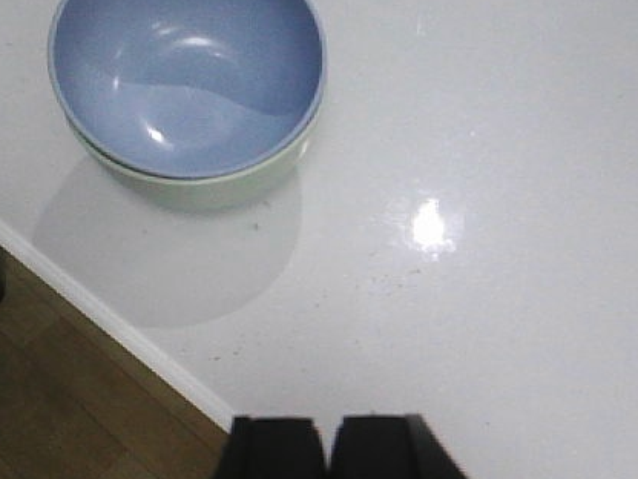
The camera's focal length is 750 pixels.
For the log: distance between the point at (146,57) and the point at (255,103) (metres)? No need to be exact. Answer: Roughly 0.06 metres.
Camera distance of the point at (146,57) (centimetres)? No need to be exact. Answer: Depth: 42 centimetres.
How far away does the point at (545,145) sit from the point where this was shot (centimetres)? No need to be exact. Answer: Depth: 45 centimetres.
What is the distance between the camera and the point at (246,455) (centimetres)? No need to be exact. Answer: About 10 centimetres from the camera.
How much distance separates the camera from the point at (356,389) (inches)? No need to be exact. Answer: I'd say 14 inches.
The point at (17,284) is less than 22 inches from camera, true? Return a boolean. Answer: False
